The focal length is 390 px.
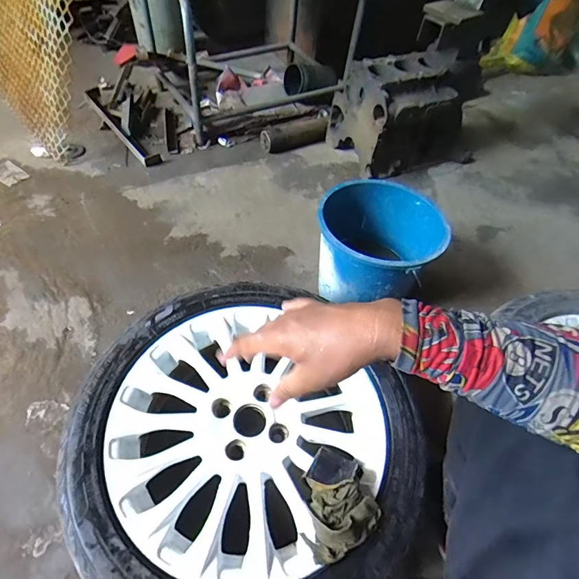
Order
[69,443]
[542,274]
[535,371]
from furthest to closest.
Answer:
[542,274]
[69,443]
[535,371]

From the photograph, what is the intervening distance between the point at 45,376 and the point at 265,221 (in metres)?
0.710

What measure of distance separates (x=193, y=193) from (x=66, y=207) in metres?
0.386

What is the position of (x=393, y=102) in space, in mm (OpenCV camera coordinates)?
(328, -589, 1214)

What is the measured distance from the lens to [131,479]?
565 mm

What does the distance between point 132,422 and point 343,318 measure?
0.463 m

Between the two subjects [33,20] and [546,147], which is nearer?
[33,20]

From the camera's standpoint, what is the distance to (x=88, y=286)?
3.299 feet

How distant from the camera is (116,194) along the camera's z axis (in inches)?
49.09

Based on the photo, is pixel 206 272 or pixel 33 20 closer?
pixel 206 272

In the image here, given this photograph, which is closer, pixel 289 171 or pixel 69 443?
pixel 69 443

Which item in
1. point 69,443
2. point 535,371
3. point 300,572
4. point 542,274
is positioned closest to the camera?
point 535,371

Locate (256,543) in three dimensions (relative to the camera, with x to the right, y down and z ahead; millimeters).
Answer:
(-46, 357, 541)

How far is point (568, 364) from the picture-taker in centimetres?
28.4

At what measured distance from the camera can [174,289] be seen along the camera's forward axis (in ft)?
3.297

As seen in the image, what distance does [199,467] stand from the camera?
0.584m

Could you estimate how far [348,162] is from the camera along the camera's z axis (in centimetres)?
146.1

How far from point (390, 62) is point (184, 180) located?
804 mm

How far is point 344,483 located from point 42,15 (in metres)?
1.513

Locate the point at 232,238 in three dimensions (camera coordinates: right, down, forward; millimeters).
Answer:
(-171, -153, 1152)

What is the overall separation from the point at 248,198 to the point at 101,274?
0.508m

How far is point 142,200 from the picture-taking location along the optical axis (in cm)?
123.9

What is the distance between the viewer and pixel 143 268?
1063mm
